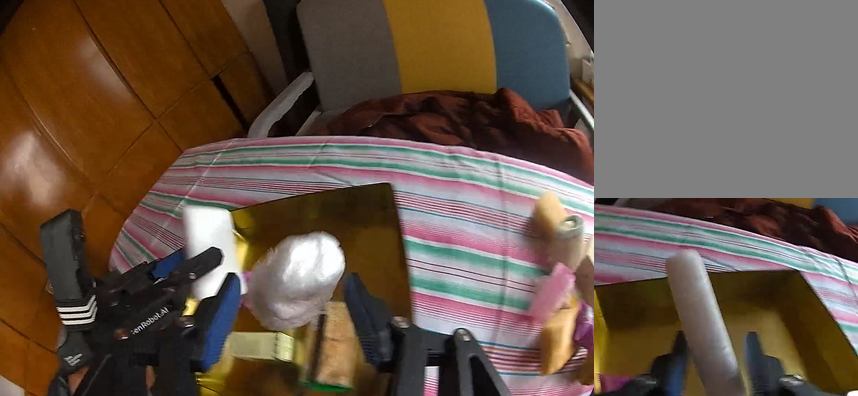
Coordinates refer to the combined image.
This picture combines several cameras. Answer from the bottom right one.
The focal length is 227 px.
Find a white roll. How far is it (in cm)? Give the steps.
Position in the image: (702, 333)
Opposite edges: (689, 351), (729, 337)
Size in pixels = sqrt((729 - 689)^2 + (351 - 337)^2) = 42 px
Actual size: about 2.0 cm
Distance = focal length * actual size / size in pixels = 227 * 2.0 / 42 = 10.8 cm
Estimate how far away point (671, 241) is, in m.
0.378
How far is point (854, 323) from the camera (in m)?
0.328
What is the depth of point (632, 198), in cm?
88.2
